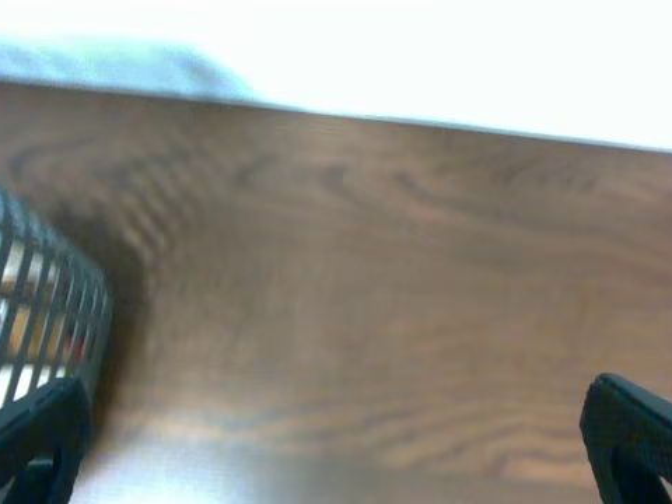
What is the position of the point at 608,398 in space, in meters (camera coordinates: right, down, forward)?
(0.049, 0.027, 0.082)

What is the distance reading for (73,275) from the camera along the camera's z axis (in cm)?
34.0

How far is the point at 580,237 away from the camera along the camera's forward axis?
0.48 metres

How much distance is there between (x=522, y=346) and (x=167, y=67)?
1.515ft

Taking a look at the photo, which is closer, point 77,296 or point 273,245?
point 77,296

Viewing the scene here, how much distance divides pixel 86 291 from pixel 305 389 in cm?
20.8

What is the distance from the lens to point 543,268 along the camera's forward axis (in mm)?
465

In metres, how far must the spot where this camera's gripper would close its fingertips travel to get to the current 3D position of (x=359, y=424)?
0.35

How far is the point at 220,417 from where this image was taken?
1.376 feet

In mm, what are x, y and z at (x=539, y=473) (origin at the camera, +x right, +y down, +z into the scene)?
(185, 201, 409)

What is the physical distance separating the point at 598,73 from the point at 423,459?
0.39 m

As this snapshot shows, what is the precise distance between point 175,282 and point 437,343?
26.6 centimetres

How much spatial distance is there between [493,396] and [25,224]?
401mm

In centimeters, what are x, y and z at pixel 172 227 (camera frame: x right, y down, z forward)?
(-16.9, -2.6, 47.3)

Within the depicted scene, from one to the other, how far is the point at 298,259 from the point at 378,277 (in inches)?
3.27

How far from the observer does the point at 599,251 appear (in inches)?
18.57

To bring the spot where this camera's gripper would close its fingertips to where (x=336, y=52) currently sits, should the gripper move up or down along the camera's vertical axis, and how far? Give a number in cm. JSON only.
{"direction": "up", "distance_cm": 22.2}

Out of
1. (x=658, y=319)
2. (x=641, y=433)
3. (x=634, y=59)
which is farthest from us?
(x=658, y=319)

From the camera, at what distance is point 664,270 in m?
0.47

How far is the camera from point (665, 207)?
0.49m

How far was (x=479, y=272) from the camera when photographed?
463 mm

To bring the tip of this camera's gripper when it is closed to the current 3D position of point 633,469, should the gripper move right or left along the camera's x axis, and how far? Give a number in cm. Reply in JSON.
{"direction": "right", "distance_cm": 4.8}

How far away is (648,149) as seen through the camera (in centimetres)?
50.7

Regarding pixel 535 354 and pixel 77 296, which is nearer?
pixel 77 296

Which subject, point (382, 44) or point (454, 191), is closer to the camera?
point (382, 44)

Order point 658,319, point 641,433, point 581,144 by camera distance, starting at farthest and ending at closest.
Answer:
1. point 581,144
2. point 658,319
3. point 641,433

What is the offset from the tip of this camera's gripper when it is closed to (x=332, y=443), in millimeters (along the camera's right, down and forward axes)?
(-4, 140, 319)
